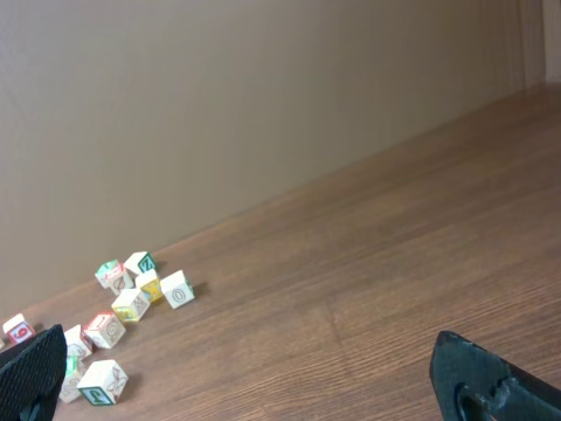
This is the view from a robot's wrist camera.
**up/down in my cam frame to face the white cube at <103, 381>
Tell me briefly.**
Looks like down.

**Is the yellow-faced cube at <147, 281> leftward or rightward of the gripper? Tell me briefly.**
From what I can see, left.

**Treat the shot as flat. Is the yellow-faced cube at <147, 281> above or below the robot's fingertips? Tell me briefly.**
The yellow-faced cube at <147, 281> appears above the robot's fingertips in the shot.

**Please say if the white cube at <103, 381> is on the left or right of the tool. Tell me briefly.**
From what I can see, left.

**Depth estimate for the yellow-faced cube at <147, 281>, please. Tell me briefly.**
496 millimeters or so.

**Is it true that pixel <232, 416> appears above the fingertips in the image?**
No.

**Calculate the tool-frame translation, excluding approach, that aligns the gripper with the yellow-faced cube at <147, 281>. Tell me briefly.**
Move 135 millimeters to the left and 220 millimeters down.

